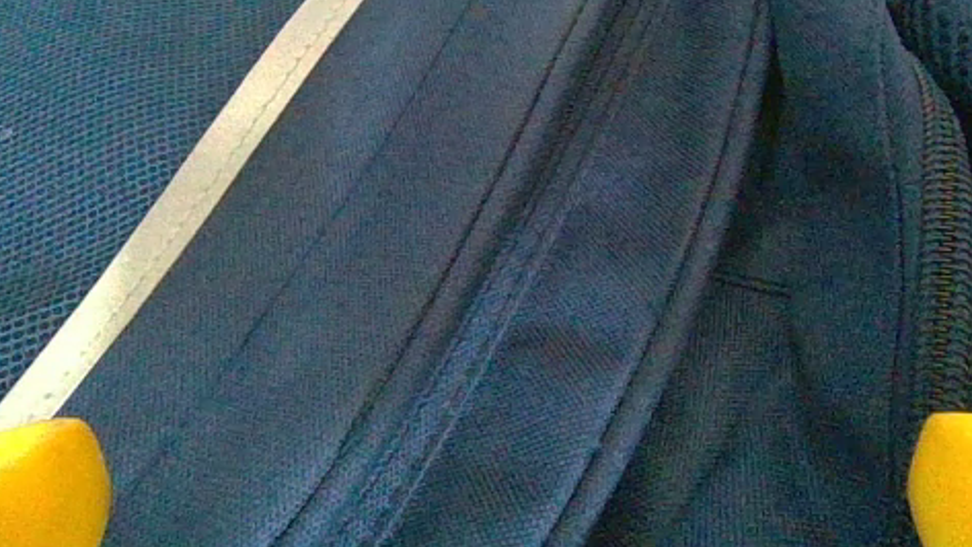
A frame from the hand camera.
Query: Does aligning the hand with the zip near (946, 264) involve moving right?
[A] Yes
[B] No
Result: A
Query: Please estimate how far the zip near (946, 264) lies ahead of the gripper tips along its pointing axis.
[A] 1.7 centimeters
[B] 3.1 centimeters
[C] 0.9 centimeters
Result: B
